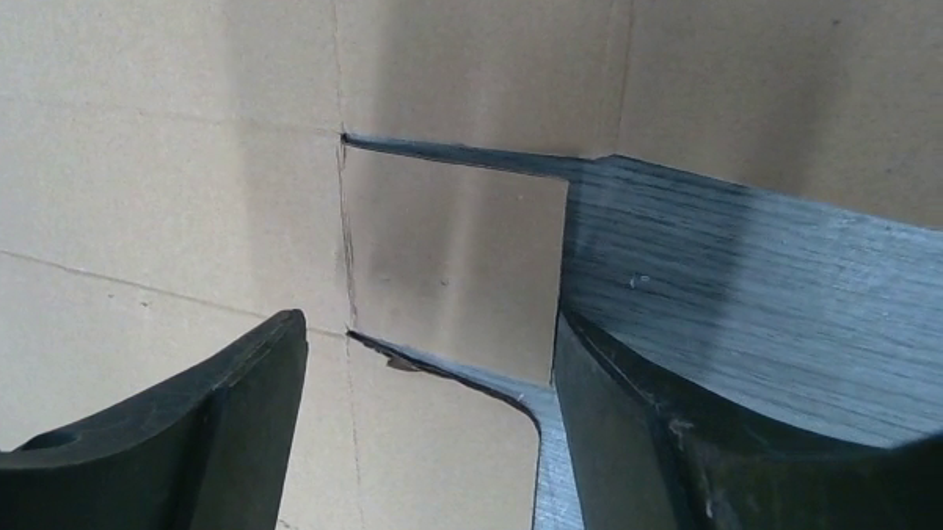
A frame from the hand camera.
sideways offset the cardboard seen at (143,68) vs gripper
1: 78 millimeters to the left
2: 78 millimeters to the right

1

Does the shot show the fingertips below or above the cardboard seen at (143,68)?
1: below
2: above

1

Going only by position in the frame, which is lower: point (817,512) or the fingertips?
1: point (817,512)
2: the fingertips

1

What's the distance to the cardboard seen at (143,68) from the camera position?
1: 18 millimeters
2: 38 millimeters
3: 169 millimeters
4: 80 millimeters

3

